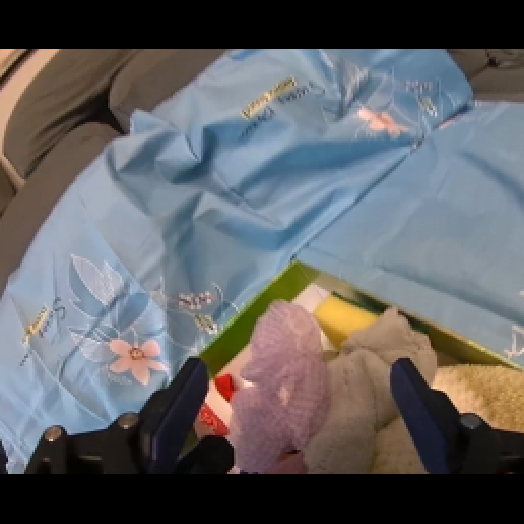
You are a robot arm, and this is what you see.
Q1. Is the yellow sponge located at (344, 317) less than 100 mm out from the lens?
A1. no

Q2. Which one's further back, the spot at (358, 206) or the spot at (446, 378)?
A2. the spot at (358, 206)

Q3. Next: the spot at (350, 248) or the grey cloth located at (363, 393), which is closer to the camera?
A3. the grey cloth located at (363, 393)

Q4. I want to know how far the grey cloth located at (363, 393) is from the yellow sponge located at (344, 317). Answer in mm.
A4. about 84 mm

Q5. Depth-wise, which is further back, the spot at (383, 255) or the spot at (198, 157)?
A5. the spot at (198, 157)

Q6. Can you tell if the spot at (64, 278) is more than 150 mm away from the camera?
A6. yes

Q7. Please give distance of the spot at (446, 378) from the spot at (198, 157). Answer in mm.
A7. about 398 mm

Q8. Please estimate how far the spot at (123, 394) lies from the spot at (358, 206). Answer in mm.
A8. about 466 mm

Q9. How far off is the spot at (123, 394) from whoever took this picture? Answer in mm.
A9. about 385 mm

